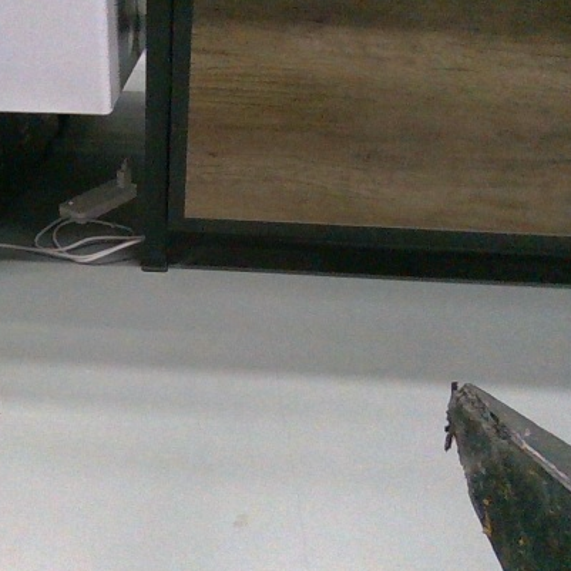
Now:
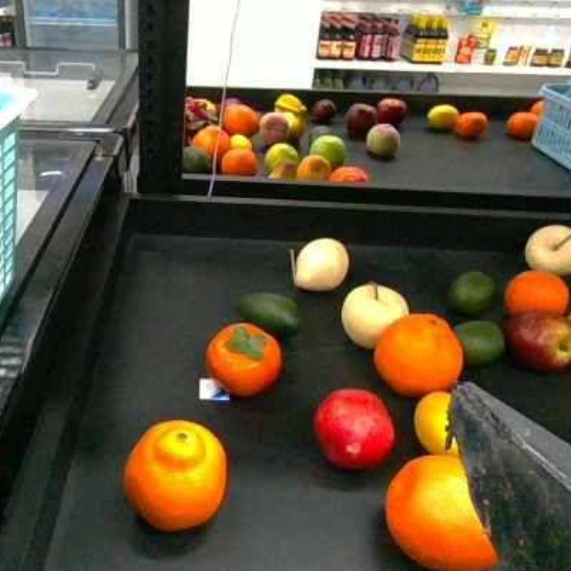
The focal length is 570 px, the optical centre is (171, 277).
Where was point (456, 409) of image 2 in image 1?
on the gripper
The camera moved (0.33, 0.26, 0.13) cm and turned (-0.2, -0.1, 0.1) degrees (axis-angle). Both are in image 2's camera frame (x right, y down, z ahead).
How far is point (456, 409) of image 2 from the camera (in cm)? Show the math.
Match in image 1: it moves with the camera, so can't triangulate
Estimated depth ~ 10.0 cm
